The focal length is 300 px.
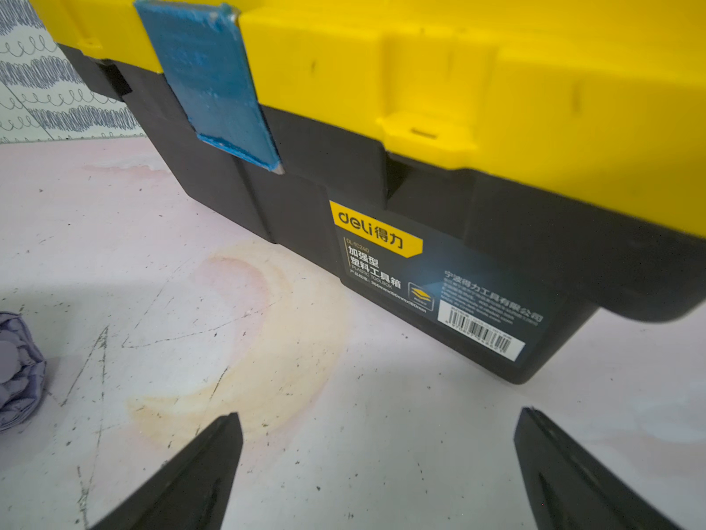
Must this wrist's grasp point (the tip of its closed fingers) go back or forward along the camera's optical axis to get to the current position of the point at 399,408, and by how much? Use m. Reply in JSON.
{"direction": "forward", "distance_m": 0.070}

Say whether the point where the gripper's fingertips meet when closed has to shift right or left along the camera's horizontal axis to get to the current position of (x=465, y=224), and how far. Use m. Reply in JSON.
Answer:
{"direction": "right", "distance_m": 0.030}

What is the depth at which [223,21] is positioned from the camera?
10.0 cm

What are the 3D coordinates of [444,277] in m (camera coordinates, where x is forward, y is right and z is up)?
(0.134, 0.043, -0.005)

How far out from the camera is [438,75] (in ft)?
0.227

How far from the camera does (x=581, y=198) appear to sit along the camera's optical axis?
2.48 inches

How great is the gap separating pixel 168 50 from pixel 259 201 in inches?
3.71

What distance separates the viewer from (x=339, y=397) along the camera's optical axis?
17.4 centimetres

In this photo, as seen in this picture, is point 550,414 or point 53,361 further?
point 53,361

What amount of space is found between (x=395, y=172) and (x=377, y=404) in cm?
12.4

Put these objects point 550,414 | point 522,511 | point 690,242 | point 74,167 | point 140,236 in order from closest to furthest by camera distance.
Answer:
point 690,242 → point 522,511 → point 550,414 → point 140,236 → point 74,167

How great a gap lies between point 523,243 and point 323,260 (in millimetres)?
151

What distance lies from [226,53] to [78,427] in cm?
20.9

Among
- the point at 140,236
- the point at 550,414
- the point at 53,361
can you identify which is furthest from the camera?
the point at 140,236

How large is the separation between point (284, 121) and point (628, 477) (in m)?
0.213

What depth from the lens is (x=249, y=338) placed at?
206 millimetres

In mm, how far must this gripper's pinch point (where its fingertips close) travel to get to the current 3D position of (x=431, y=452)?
76

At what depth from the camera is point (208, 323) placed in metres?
0.218

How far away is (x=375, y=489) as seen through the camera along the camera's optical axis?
5.73 inches

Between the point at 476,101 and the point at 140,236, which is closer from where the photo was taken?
the point at 476,101

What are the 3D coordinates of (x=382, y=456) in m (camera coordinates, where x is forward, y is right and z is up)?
(0.153, 0.016, -0.092)

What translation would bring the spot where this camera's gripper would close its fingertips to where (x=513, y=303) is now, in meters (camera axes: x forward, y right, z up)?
(0.020, 0.057, 0.034)

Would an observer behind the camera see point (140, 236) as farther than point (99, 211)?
No

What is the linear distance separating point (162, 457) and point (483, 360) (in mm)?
181

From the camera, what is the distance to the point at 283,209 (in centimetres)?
19.6

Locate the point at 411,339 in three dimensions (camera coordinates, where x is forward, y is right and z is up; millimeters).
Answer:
(190, 39, -45)

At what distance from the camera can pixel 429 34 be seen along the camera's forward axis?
0.217 feet
